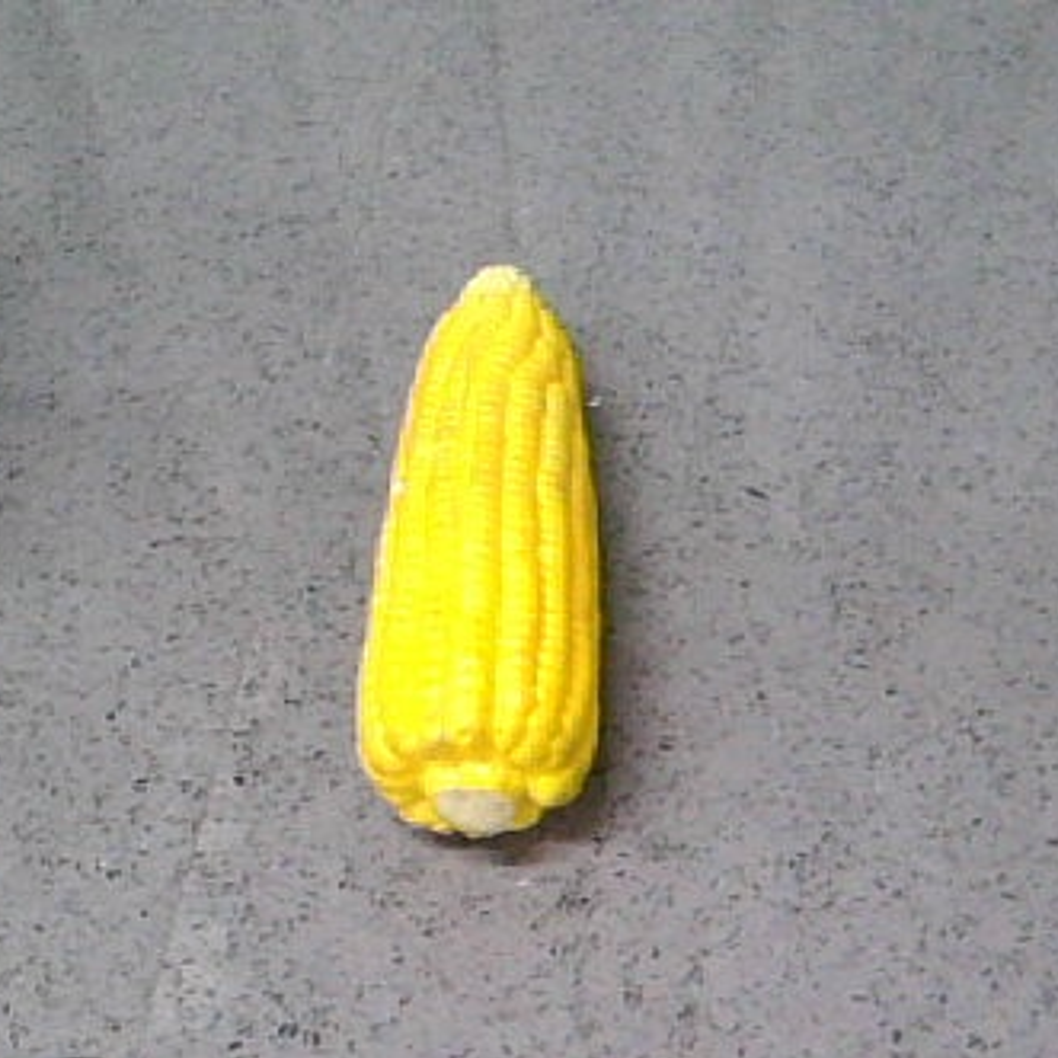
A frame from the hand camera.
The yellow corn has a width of 4.8 centimetres.
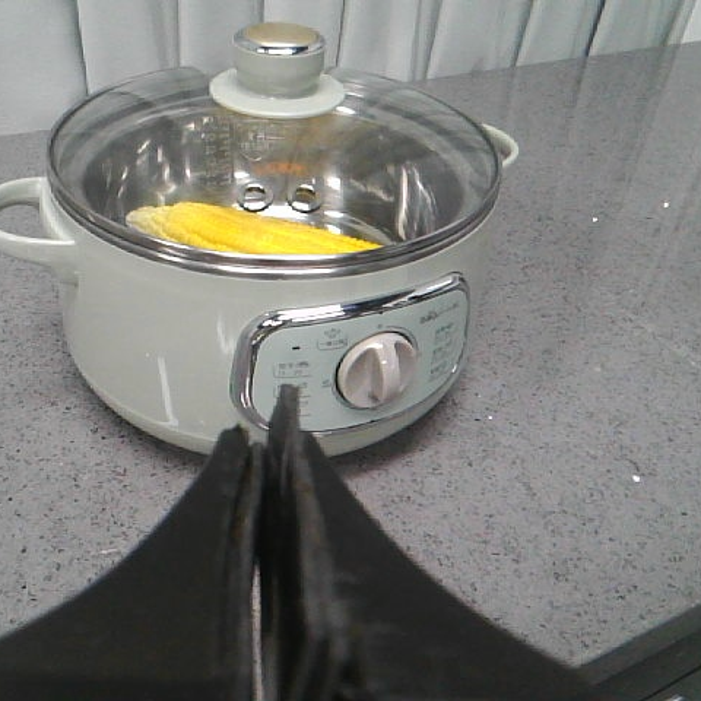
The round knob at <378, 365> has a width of 4.1 centimetres.
